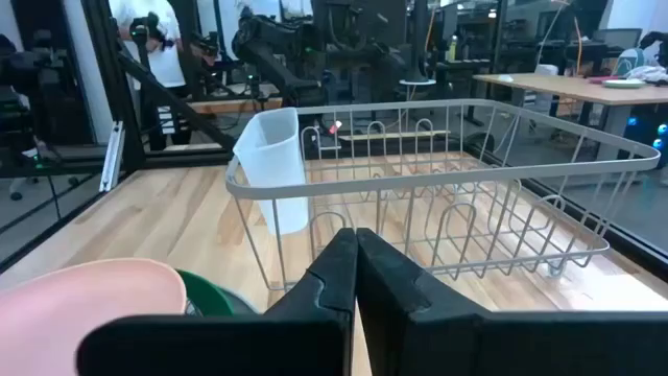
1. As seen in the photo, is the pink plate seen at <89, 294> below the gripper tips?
yes
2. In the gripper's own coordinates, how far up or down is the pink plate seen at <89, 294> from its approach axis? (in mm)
down: 134 mm
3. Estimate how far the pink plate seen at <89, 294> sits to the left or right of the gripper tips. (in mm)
left: 221 mm
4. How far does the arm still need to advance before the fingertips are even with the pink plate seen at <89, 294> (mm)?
143 mm
